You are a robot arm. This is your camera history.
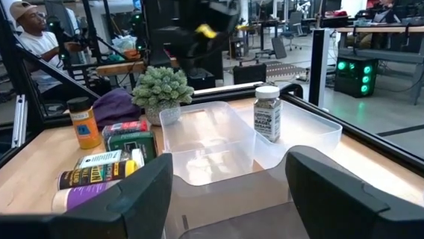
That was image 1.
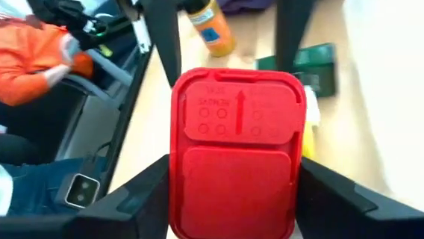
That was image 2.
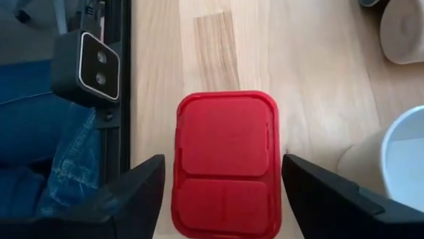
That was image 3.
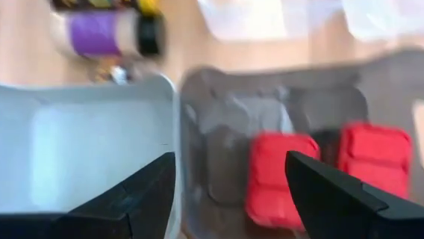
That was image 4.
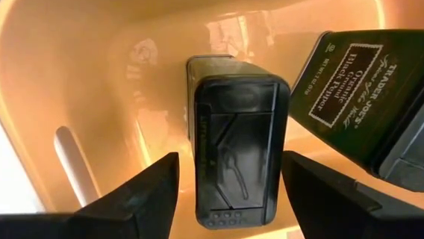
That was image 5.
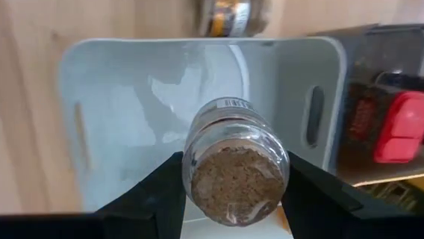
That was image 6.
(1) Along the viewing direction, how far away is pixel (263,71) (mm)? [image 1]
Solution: From the lens, pixel (263,71) is about 3022 millimetres away.
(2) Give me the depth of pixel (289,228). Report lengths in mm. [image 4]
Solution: The depth of pixel (289,228) is 186 millimetres.
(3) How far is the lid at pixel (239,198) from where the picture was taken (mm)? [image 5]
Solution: The lid at pixel (239,198) appears at a camera distance of 88 millimetres.
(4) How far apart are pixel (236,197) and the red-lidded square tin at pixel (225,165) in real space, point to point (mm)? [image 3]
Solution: Straight-line distance, pixel (236,197) to the red-lidded square tin at pixel (225,165): 15 millimetres.
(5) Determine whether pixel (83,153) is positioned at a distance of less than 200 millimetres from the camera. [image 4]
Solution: nope
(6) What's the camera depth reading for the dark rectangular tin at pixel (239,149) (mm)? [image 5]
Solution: The distance from the camera to the dark rectangular tin at pixel (239,149) comes out to 83 millimetres.
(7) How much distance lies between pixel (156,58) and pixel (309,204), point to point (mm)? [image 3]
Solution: The estimated distance from pixel (309,204) to pixel (156,58) is 188 millimetres.
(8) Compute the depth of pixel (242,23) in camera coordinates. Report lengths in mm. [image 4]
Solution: Pixel (242,23) appears at a camera distance of 293 millimetres.
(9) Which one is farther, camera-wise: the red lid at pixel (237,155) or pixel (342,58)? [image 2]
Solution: Between the red lid at pixel (237,155) and pixel (342,58), the object deeper in the scene is pixel (342,58).
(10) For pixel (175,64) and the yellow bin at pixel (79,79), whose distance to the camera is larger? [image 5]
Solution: Depth comparison of pixel (175,64) and the yellow bin at pixel (79,79): the farther is pixel (175,64).
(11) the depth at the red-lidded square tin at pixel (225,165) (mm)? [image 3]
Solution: In camera coordinates, the red-lidded square tin at pixel (225,165) has a depth of 110 millimetres.
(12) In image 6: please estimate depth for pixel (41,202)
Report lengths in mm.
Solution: Looking through the camera, pixel (41,202) is about 242 millimetres away.
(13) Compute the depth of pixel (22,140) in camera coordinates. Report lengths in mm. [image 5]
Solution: The distance from the camera to pixel (22,140) is 75 millimetres.
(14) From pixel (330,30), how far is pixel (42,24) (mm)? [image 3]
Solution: The estimated distance from pixel (42,24) to pixel (330,30) is 1433 millimetres.
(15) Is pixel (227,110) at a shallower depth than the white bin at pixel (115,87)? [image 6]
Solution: yep
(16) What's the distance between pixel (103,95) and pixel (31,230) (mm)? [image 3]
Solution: Between pixel (103,95) and pixel (31,230), the distance is 161 millimetres.
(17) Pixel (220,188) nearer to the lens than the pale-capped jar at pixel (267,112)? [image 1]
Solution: yep
